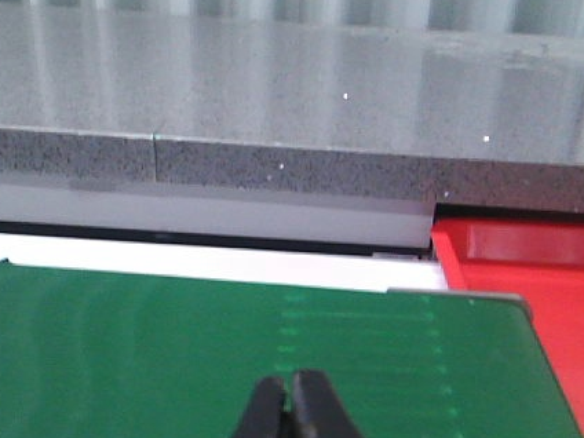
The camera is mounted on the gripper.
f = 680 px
the spot at pixel (x=302, y=244) camera range:
573 mm
camera-to-spot at pixel (x=387, y=368) distance:
312 mm
the spot at pixel (x=440, y=321) camera range:
349 mm
the spot at pixel (x=395, y=280) distance to camera:
530 mm
